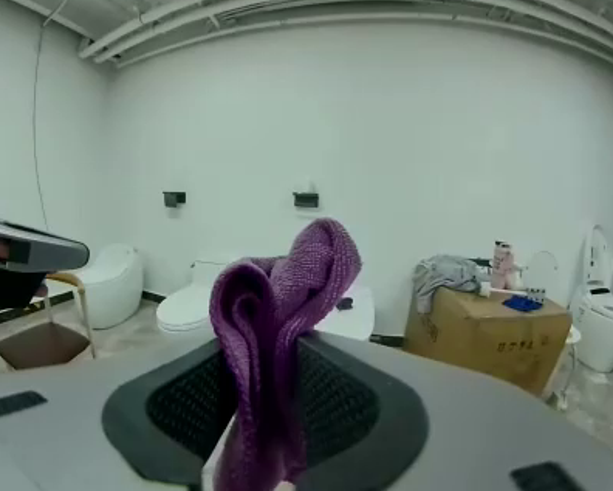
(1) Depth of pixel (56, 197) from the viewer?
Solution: ~1.384m
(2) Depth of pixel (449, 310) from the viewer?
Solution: ~1.032m
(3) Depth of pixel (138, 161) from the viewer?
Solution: ~1.758m
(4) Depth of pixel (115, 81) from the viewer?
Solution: ~1.616m
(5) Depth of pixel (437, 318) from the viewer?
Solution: ~1.158m
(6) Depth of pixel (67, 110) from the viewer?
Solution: ~1.274m
